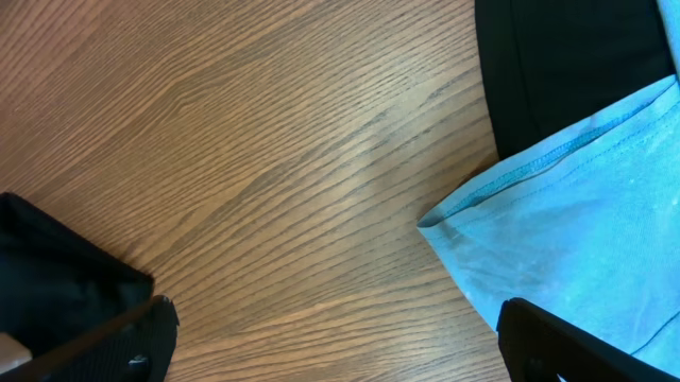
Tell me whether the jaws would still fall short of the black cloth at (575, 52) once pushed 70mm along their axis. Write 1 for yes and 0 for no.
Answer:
1
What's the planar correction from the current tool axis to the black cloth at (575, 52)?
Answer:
To center the black cloth at (575, 52) on the tool axis, the gripper moves 14.4cm to the right and 6.1cm up.
